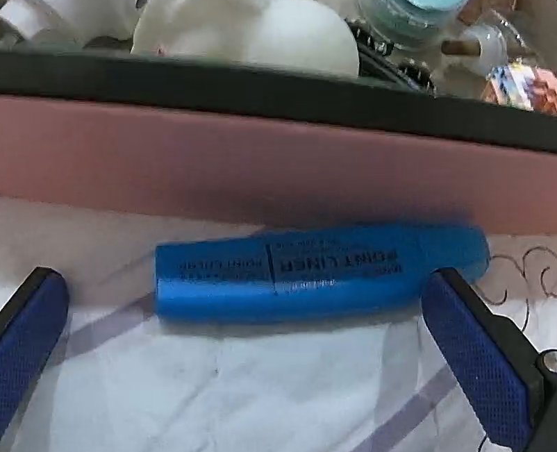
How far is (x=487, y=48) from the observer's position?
159 millimetres

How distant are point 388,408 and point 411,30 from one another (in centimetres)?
14.3

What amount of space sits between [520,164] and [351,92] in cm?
5.6

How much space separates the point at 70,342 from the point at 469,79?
17.6cm

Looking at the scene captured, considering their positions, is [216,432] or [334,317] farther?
[334,317]

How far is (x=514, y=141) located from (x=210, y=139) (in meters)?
0.075

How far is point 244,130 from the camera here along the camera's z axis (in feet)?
0.288

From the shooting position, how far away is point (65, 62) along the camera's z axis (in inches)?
2.85

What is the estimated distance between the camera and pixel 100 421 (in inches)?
3.69

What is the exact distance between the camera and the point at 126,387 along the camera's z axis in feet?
0.327

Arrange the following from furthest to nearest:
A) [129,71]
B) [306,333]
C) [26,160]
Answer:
1. [306,333]
2. [26,160]
3. [129,71]

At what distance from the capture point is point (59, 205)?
0.116m

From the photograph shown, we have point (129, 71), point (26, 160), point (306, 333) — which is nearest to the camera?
point (129, 71)

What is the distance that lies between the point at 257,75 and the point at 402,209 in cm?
6.2

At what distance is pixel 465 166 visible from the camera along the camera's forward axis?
0.335 ft

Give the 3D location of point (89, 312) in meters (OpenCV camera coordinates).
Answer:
(-0.049, 0.025, 0.106)

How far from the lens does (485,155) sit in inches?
3.87

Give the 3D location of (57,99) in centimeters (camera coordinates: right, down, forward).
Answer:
(-4.7, -2.5, 7.9)

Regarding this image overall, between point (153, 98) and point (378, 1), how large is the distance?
0.418 ft

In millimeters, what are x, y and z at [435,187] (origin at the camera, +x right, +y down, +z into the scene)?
(42, -9, 110)

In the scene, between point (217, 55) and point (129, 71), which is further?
point (217, 55)

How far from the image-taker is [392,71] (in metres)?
0.152
